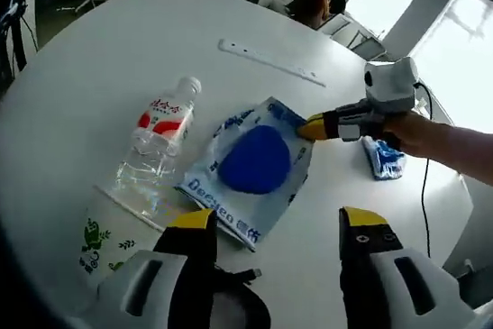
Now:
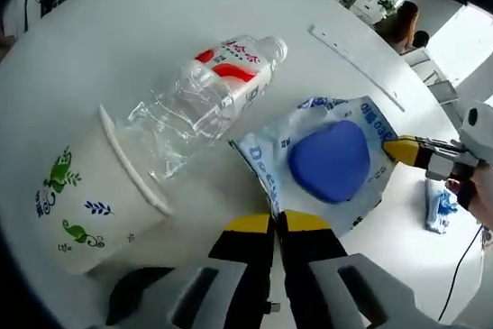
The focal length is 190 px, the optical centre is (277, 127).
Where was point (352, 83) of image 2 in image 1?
[267, 82]
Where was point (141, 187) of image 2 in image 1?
[146, 220]
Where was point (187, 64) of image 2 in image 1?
[135, 133]
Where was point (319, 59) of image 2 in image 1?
[232, 73]
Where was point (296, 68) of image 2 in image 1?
[213, 90]
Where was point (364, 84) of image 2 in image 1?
[278, 77]
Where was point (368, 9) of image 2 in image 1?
out of view
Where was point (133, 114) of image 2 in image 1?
[110, 176]
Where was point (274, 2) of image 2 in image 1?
[183, 28]
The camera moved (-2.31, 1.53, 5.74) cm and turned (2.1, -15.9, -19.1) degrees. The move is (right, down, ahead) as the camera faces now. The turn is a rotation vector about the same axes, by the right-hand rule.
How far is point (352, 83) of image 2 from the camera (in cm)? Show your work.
Match in image 1: (267, 82)
Lens distortion: too large to triangulate
Depth by eye ≈ 31.2 cm
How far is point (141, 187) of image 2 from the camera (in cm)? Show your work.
Match in image 1: (146, 220)
Lens distortion: too large to triangulate
Depth by eye ≈ 6.0 cm
